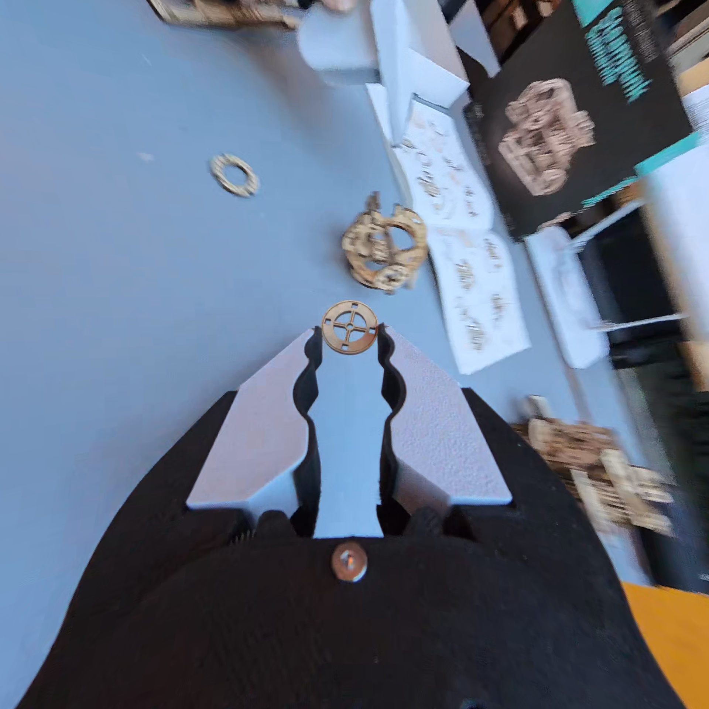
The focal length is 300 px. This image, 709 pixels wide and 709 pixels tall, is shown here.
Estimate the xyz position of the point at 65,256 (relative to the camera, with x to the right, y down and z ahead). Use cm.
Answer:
(-12.5, -4.2, 12.9)

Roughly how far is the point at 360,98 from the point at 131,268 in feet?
0.873

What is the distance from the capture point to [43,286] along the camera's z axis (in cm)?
12.2

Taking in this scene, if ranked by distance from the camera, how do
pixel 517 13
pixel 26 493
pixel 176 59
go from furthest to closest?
pixel 517 13, pixel 176 59, pixel 26 493

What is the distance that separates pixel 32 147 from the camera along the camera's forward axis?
13.1 centimetres

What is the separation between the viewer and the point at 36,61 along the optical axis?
14.0cm

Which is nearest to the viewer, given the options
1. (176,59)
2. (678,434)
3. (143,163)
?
(143,163)

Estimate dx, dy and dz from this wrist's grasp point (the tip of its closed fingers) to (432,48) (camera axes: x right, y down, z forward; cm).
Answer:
(9.9, -37.0, 21.9)

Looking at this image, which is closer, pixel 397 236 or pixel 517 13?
pixel 397 236

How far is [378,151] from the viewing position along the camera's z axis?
0.275 m

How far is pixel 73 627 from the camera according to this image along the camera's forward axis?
46 millimetres

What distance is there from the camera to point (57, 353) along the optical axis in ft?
0.393

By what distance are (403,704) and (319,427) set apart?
0.144 m

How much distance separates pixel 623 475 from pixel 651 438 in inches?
169.64

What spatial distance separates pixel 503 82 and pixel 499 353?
1.083 feet

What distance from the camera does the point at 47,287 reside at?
4.84 inches

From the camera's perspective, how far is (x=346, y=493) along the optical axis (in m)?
0.178

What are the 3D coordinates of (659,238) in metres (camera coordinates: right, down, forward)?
(0.335, -0.127, 0.327)

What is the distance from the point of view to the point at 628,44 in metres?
0.274

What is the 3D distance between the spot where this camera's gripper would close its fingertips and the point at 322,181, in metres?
0.141

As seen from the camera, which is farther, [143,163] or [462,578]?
[143,163]

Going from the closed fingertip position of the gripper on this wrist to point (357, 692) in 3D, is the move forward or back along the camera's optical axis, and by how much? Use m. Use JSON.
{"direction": "back", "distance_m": 0.115}

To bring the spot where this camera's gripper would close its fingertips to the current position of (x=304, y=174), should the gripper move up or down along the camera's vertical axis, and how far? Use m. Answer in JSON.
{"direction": "up", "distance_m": 0.119}

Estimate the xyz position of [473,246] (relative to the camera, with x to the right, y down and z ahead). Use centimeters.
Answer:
(12.5, -11.3, 31.2)

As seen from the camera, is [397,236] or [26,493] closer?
[26,493]

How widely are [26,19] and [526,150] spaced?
1.408ft

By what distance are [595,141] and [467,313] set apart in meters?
0.227
